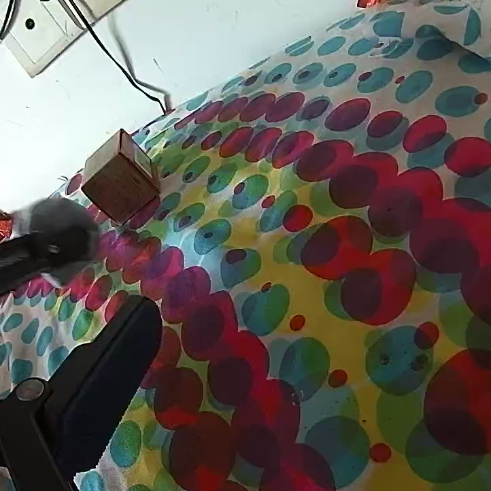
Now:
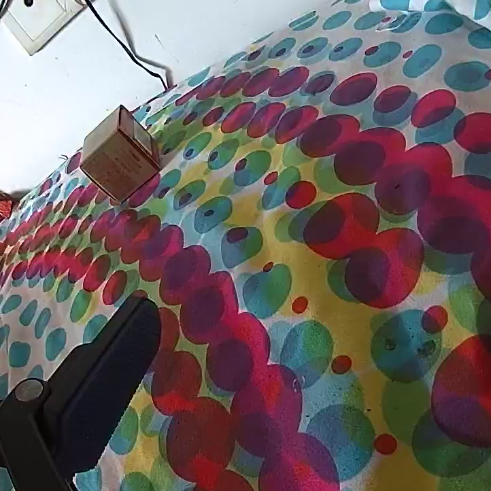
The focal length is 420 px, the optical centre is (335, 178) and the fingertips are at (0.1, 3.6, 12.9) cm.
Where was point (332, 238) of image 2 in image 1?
[328, 259]
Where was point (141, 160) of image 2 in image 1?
[141, 183]
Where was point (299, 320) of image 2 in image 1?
[297, 337]
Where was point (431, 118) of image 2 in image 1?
[422, 143]
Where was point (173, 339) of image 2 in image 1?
[174, 356]
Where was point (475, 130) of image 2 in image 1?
[464, 154]
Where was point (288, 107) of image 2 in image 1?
[284, 132]
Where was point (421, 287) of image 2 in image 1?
[413, 305]
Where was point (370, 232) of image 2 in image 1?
[364, 254]
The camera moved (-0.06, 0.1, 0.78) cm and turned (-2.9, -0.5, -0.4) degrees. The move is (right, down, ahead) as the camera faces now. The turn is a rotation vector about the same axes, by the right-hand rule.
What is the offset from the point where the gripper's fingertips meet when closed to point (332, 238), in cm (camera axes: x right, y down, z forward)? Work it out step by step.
Match in image 1: (328, 259)
Lens distortion: small
Without the rotation = (328, 259) rotated by (2.9, 0.5, 0.4) degrees = (331, 237)
Parallax in x = 331 - 332 = -1 px, too small to triangulate
Depth by eye ≈ 17.0 cm
Right of the camera = (x - centre x) × depth / focal length = (332 - 335) × 17.0 / 420 = -0.1 cm
Down from the camera = (y - centre y) × depth / focal length = (238 - 178) × 17.0 / 420 = 2.4 cm
From the fingertips = (right, down, depth) - fingertips = (-0.1, 2.4, 17.0) - (0.1, 3.6, 12.9) = (-0.2, -1.2, 4.1) cm
Between the fingers? no
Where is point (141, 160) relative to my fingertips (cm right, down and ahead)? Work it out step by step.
Match in image 1: (141, 183)
Lens distortion: too large to triangulate
Depth by eye ≈ 27.1 cm
Right of the camera ≈ -13.6 cm
Down from the camera ≈ -1.3 cm
From the fingertips = (right, down, depth) - fingertips = (-13.6, -1.3, 27.1) - (0.1, 3.6, 12.9) = (-13.7, -4.9, 14.2) cm
Between the fingers? no
